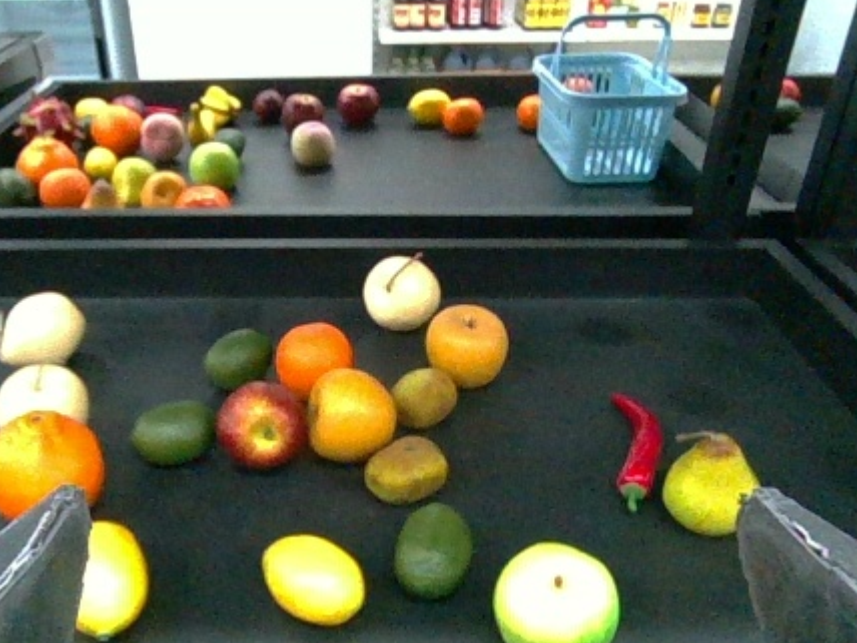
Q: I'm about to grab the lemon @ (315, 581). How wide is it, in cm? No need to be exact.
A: About 8 centimetres
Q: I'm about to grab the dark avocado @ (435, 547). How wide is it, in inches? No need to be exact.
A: About 2 inches
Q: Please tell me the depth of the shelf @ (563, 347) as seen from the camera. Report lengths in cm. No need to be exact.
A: About 89 centimetres
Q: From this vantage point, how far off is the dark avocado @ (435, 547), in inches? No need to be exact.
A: About 23 inches
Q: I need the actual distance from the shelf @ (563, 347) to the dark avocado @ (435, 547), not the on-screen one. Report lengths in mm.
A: About 378 millimetres
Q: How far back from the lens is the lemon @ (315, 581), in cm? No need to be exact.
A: About 56 centimetres
